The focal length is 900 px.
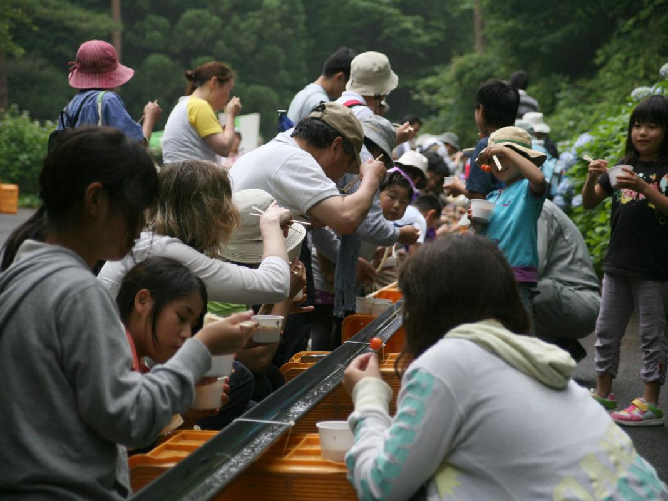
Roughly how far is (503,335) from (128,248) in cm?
100

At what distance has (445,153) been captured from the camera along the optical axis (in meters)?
15.2

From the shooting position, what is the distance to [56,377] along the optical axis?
2109 millimetres

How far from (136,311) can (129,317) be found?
0.14 ft

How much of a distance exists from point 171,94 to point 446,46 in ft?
74.4

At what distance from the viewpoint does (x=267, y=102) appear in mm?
50384

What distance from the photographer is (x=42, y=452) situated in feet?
6.87

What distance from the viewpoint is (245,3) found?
176ft

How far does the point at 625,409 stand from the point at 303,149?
9.43ft

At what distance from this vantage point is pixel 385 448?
227 centimetres

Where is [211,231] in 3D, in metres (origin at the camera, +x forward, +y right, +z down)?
(3.76, -0.51, -0.08)

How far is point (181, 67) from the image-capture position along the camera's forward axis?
50.0 m

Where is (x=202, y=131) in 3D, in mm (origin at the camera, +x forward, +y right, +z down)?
(7350, -1079, -979)

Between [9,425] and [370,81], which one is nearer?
[9,425]

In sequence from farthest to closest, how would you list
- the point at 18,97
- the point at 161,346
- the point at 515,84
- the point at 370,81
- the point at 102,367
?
the point at 18,97 → the point at 515,84 → the point at 370,81 → the point at 161,346 → the point at 102,367

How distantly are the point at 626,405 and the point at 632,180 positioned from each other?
5.78 ft

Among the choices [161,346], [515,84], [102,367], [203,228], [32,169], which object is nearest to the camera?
[102,367]

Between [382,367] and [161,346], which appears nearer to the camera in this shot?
[161,346]

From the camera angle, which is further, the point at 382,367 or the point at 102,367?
the point at 382,367

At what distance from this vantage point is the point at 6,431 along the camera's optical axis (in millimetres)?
2115

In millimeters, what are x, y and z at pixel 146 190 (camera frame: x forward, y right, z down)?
(2308, -482, -154)

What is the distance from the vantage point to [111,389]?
209 cm

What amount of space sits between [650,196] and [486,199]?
1.02 m
